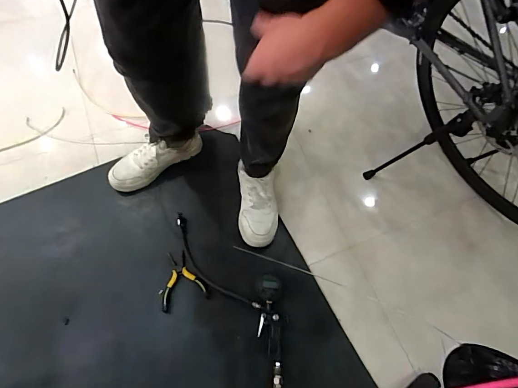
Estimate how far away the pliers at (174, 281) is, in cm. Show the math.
Edge pixels: (169, 255), (169, 311)
Real size parallel to the image plane ≈ 14.7 cm
Apparent size = 311 - 255 = 56 px
Focal length ≈ 360 px
Distance = focal length * real size / apparent size = 360 * 14.7 / 56 = 94.5 cm
